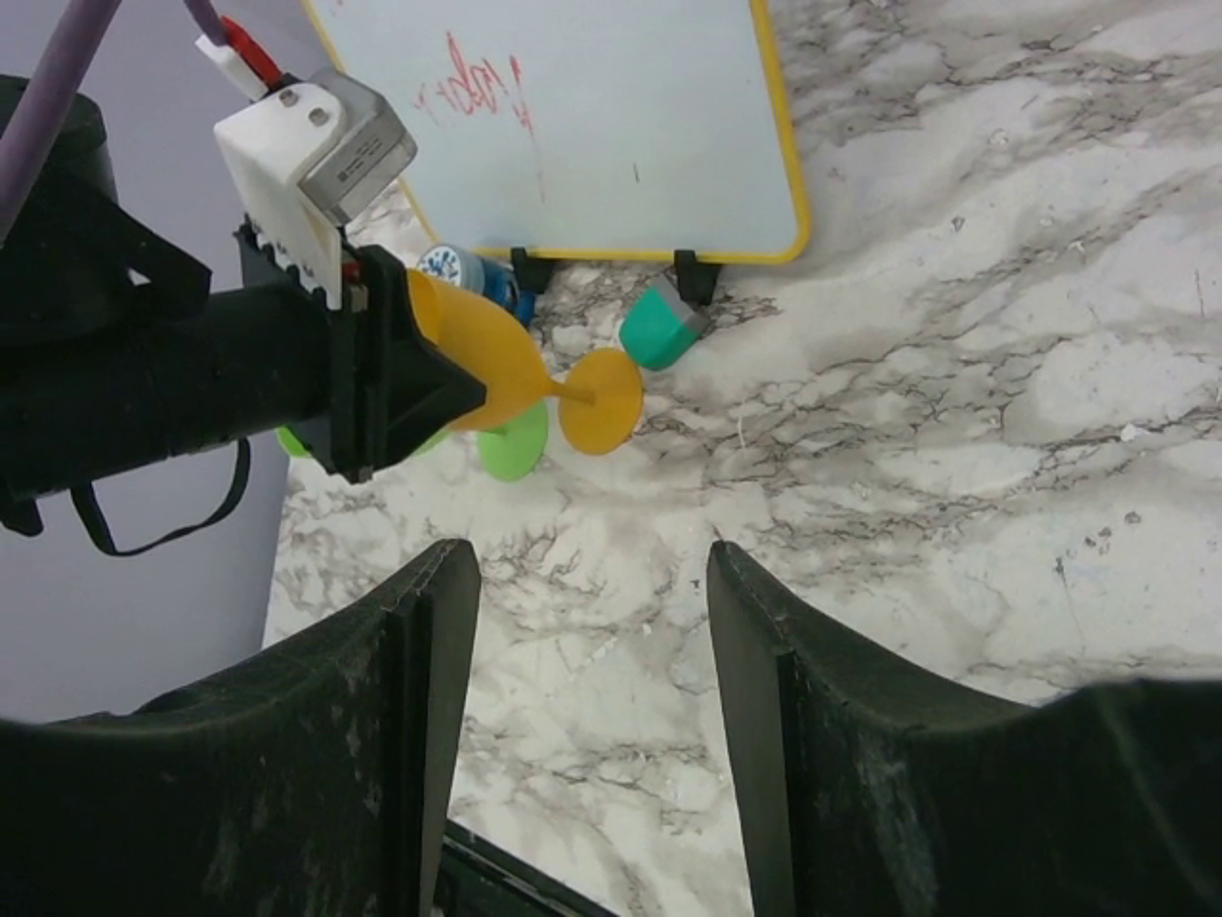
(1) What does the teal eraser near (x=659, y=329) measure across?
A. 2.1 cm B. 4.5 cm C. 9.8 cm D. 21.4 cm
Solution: B. 4.5 cm
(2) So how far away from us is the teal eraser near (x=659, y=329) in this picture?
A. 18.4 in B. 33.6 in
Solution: A. 18.4 in
